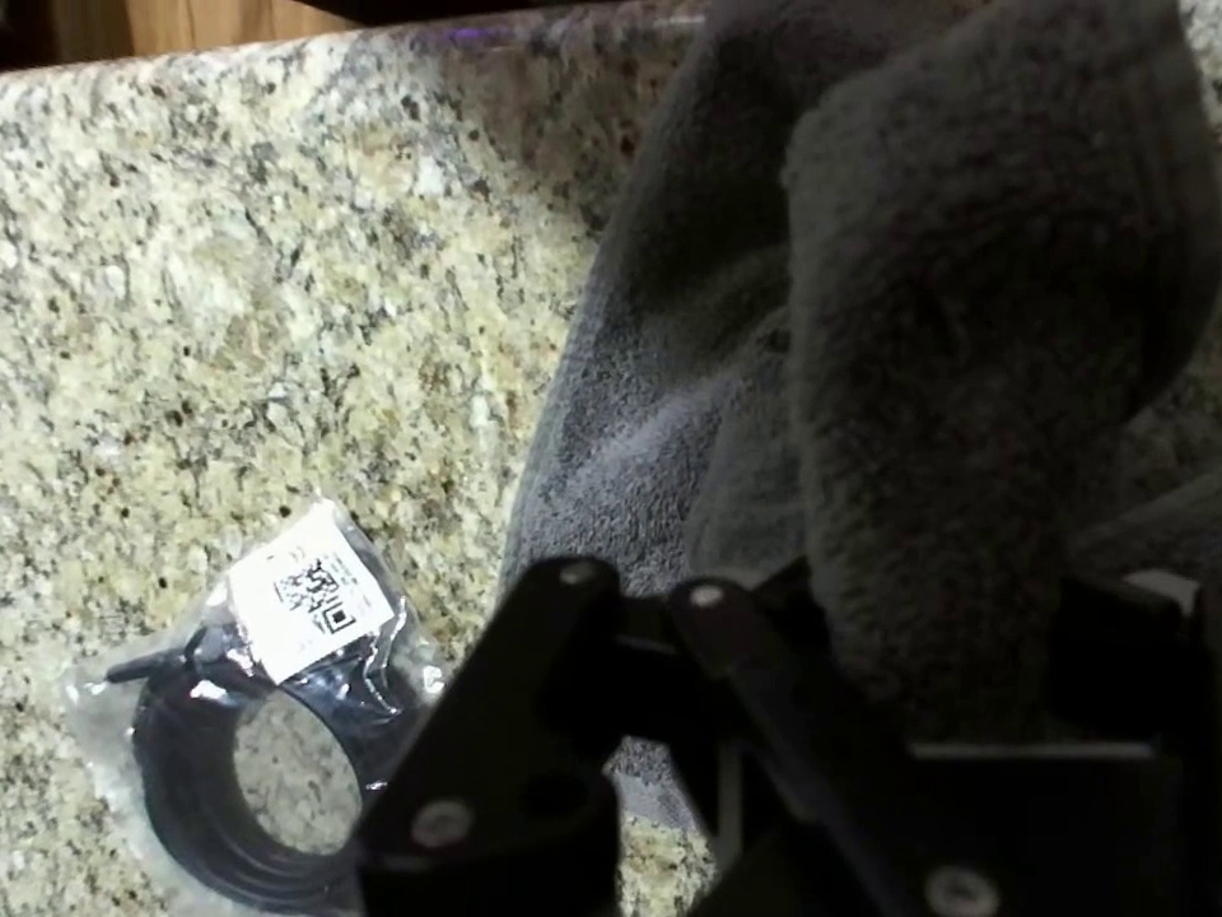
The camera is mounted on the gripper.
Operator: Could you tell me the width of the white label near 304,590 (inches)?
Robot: 2.0 inches
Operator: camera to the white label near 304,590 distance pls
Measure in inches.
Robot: 14.1 inches
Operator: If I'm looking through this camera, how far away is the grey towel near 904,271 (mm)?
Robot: 115 millimetres
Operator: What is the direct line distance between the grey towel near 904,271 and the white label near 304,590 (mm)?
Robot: 315 millimetres
